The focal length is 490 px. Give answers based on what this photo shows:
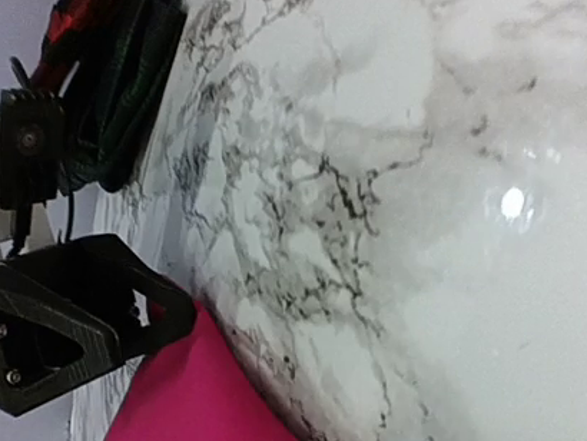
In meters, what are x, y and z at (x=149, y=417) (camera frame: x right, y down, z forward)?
(-0.065, 0.088, 0.203)

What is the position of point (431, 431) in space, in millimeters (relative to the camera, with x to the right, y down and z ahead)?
(28, 42, 91)

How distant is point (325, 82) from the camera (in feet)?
0.493

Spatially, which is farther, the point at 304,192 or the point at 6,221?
the point at 6,221

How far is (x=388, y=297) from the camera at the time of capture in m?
0.111

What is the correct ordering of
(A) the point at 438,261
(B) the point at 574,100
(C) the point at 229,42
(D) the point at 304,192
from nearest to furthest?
(B) the point at 574,100 → (A) the point at 438,261 → (D) the point at 304,192 → (C) the point at 229,42

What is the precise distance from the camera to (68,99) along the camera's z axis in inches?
15.38

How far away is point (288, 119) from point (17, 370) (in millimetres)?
151

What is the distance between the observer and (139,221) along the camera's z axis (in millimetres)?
365

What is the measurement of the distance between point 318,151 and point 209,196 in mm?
94

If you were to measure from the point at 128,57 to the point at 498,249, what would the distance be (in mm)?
355

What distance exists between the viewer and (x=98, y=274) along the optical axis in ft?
0.745

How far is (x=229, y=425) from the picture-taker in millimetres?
149

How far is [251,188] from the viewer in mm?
188

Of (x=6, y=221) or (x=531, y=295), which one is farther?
(x=6, y=221)

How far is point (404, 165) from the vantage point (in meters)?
0.113

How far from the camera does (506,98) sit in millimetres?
89

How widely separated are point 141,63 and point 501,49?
1.036 ft

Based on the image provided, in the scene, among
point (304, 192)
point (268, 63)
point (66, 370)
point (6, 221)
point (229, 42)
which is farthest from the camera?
point (229, 42)

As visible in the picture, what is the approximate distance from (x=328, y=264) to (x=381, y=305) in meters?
0.026

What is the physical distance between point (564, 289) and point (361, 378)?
2.23 inches

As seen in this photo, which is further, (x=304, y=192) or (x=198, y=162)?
(x=198, y=162)

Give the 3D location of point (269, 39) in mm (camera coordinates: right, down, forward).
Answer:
(-9, -75, 195)
